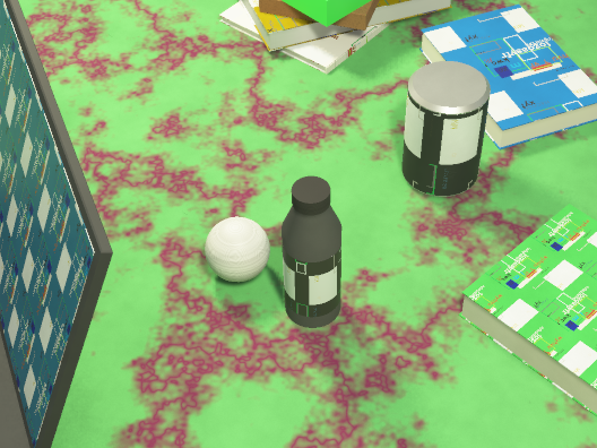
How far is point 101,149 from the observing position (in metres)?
1.029

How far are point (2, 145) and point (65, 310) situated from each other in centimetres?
20.8

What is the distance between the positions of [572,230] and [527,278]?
0.241 feet

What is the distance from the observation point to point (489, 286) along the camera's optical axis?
33.68 inches

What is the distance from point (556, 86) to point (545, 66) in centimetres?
3.4

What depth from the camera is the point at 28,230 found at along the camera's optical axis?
0.782 meters

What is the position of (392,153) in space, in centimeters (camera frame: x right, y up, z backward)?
(9.4, 7.0, -101.7)

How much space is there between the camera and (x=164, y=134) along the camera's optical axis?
1.044 m

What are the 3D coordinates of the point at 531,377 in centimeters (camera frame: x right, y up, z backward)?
(19.0, -12.5, -82.8)

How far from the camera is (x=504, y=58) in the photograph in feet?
3.532

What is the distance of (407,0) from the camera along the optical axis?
114.0cm

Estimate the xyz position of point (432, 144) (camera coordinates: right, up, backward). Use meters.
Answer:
(0.121, 0.072, -0.924)

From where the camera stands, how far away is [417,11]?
1.159 metres

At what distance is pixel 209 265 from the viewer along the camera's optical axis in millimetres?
885

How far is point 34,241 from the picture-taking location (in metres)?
0.769
